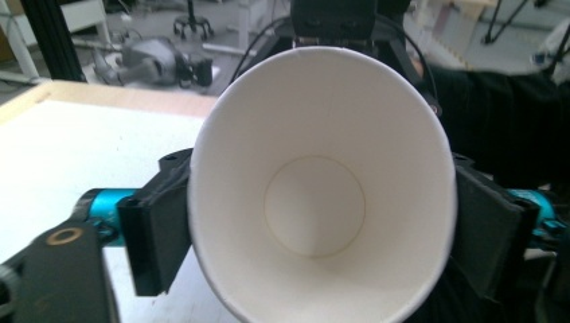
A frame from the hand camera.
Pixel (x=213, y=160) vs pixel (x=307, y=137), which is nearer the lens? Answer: pixel (x=213, y=160)
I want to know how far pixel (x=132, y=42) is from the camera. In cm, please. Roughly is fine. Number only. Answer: 183
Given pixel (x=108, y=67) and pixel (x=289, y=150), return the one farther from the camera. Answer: pixel (x=108, y=67)
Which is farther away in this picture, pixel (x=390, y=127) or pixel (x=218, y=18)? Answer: pixel (x=218, y=18)
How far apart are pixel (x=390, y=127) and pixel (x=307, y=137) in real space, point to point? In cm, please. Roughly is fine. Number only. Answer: 3
